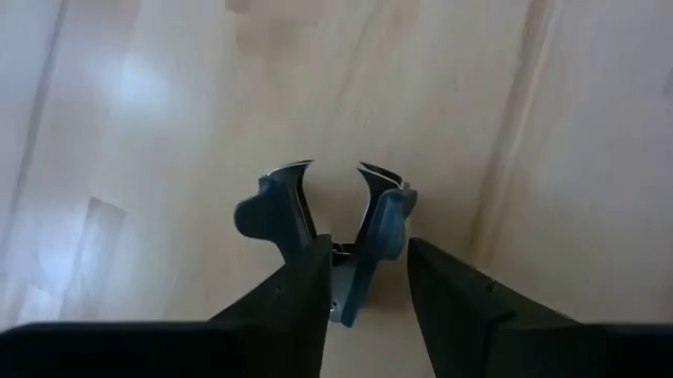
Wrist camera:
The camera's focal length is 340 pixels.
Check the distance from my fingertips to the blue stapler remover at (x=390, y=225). I estimate 1.1 cm.
